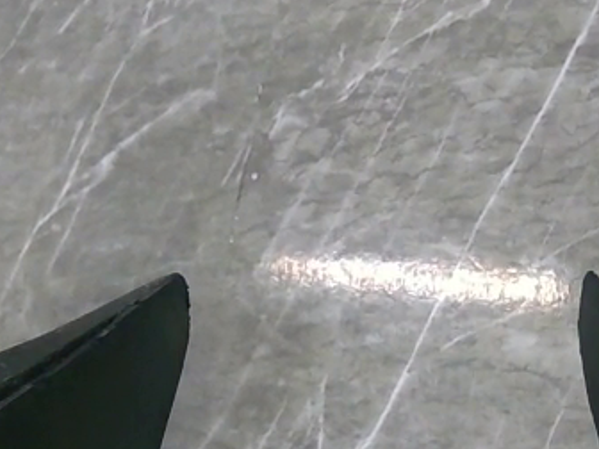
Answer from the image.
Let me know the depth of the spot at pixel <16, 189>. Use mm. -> 526 millimetres
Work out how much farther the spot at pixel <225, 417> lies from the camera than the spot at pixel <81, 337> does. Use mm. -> 276 millimetres
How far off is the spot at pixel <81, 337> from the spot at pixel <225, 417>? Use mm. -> 289 millimetres
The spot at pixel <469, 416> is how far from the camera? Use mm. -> 320 millimetres
